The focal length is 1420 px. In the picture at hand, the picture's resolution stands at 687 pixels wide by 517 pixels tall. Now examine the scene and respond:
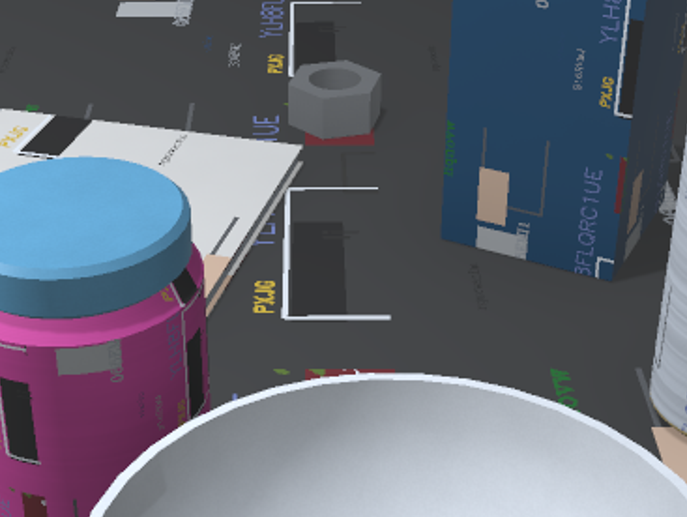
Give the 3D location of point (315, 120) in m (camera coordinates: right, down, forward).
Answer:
(-0.013, -0.062, 0.643)

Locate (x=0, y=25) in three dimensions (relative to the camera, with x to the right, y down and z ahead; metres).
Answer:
(-0.185, -0.126, 0.761)

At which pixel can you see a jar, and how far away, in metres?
(70,339), 0.354 metres

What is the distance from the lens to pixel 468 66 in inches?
20.72

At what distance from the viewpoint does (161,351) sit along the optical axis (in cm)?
36.8

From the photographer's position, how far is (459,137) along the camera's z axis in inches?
21.36

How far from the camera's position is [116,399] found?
0.366m

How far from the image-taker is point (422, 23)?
30.13 inches

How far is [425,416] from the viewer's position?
39.1 cm

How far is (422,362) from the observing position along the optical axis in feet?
1.629

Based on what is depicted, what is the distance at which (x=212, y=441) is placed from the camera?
14.72 inches
